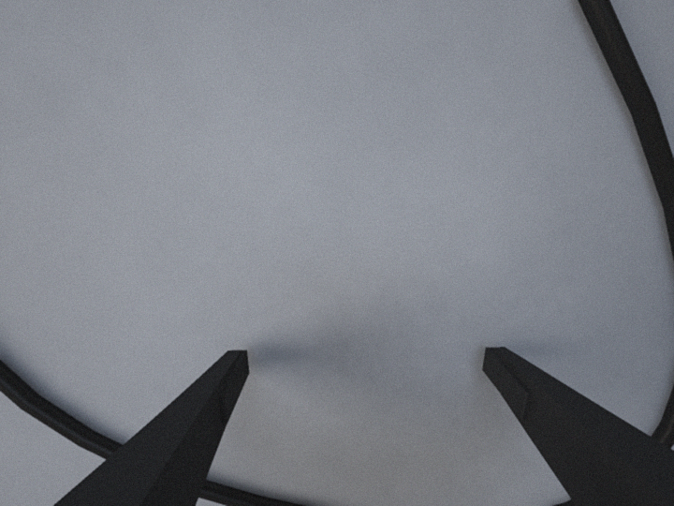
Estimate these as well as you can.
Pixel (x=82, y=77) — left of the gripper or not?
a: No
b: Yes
b

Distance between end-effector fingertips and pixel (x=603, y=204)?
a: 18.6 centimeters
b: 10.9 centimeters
b

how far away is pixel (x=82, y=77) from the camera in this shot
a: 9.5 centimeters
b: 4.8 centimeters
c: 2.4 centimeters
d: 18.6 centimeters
a

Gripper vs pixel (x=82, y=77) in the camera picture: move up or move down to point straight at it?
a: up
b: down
a

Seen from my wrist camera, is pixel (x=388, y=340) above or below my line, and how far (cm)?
0.5 centimeters up.

